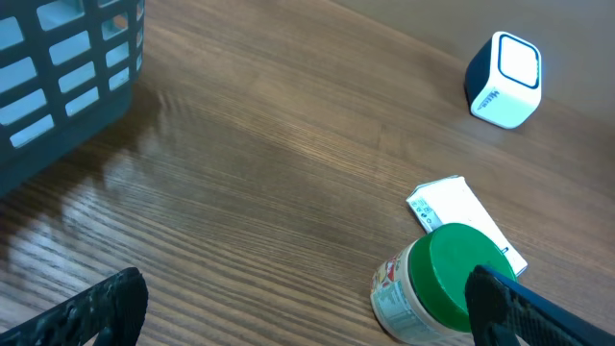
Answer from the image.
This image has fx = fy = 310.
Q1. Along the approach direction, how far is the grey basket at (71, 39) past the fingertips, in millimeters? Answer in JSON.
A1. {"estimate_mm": 119}

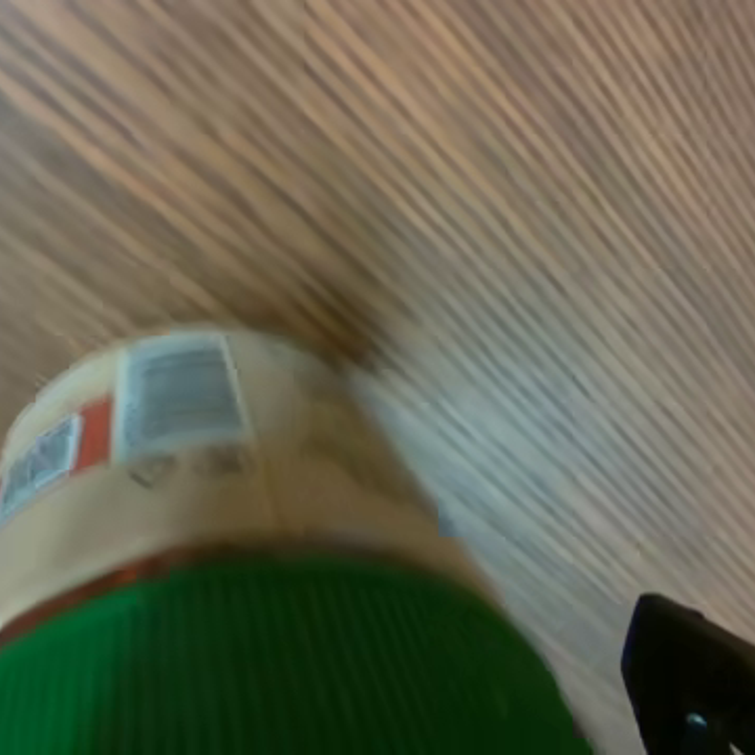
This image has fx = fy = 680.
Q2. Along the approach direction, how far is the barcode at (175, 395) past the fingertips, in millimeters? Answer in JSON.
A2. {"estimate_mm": 8}

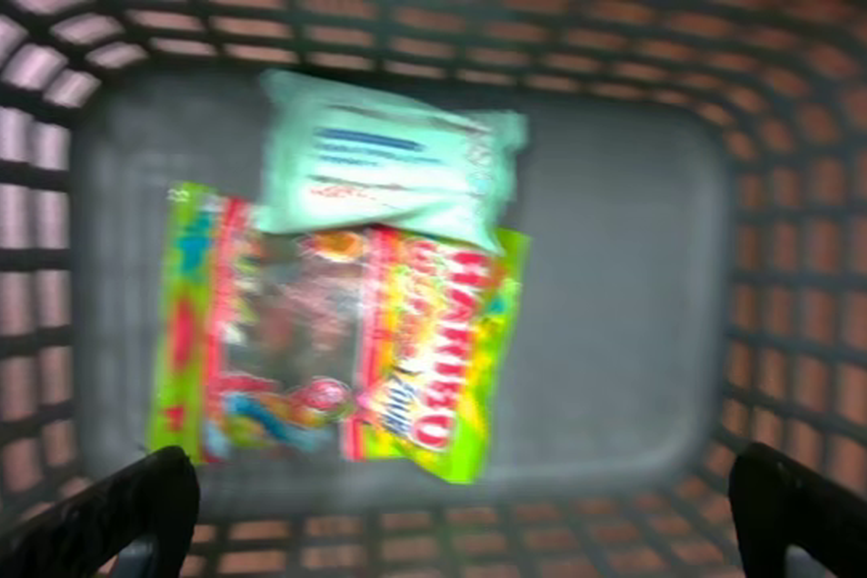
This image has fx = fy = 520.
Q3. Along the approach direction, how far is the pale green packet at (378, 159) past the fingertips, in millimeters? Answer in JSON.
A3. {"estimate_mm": 175}

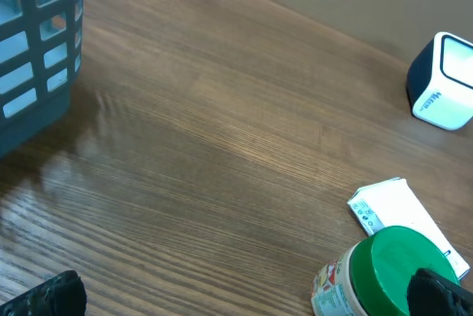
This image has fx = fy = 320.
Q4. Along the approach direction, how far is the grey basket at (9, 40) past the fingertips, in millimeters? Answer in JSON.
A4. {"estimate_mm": 120}

